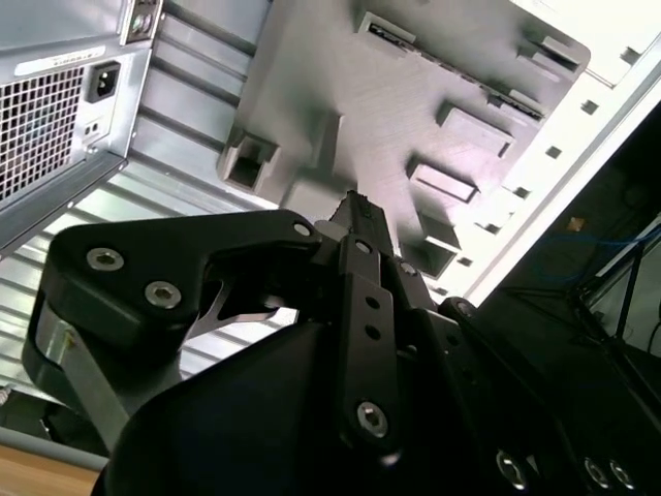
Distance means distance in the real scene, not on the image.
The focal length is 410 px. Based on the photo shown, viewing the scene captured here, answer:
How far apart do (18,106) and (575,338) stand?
1662 millimetres

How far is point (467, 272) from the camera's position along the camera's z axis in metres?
0.391

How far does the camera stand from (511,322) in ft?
4.621

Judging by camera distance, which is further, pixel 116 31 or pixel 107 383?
pixel 116 31

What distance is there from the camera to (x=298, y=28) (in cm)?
28.2

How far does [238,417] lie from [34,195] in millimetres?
256

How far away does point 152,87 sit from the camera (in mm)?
312

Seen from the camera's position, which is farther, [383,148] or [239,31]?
[383,148]

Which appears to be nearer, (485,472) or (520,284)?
(485,472)

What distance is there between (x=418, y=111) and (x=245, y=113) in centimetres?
13.2

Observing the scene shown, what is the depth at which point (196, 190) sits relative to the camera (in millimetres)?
356

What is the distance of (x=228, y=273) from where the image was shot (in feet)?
0.335

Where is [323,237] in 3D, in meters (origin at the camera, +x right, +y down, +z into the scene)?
(-0.002, -0.002, 0.136)

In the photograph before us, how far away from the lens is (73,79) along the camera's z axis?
241mm

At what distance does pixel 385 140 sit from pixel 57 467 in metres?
0.946

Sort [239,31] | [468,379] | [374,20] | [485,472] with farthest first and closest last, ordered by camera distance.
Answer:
[239,31]
[374,20]
[468,379]
[485,472]

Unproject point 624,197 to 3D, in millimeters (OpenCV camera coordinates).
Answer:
(866, -137, 1187)

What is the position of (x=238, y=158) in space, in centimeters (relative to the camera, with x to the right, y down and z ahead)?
(-7.0, -6.6, 31.5)

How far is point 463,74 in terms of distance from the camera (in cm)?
28.9

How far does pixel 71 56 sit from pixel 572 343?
166.9cm

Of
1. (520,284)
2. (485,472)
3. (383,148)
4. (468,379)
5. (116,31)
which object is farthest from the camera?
(520,284)

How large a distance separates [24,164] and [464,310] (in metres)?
0.249

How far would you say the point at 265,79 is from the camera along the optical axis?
0.301 meters
